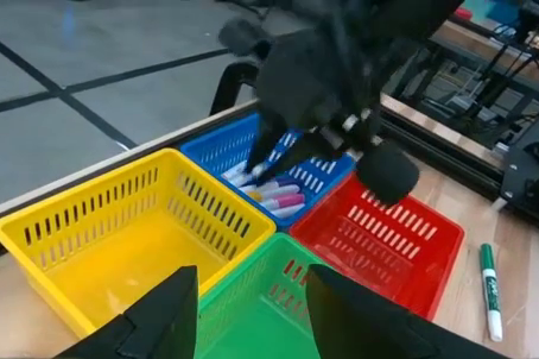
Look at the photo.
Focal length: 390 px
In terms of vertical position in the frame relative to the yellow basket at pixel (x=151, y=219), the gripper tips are further down.
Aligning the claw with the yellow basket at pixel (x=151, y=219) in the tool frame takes 7.0 centimeters to the left and 5.8 centimeters down.
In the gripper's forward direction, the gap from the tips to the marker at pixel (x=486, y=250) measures 28.8 centimeters.
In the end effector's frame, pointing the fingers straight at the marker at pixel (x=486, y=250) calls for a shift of 28.2 centimeters to the right and 12.2 centimeters down.
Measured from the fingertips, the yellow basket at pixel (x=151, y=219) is 22.9 centimeters away.
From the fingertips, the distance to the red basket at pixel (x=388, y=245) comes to 32.1 centimeters.
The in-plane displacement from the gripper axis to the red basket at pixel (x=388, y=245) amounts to 15.9 centimeters to the right and 10.4 centimeters down.
